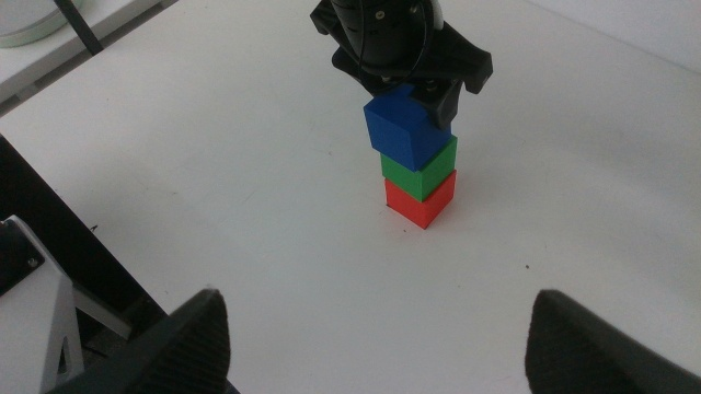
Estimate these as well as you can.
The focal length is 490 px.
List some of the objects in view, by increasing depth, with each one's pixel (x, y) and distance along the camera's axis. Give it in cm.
1. green cube: [420, 184], 43.8 cm
2. red cube: [423, 213], 47.8 cm

